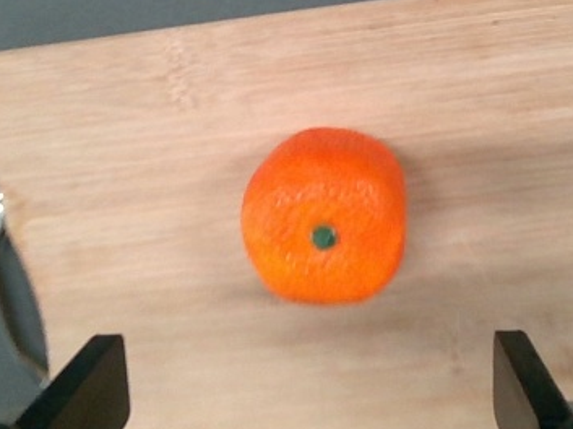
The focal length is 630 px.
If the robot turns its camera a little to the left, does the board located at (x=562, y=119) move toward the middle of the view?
no
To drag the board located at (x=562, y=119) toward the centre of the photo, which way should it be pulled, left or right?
left
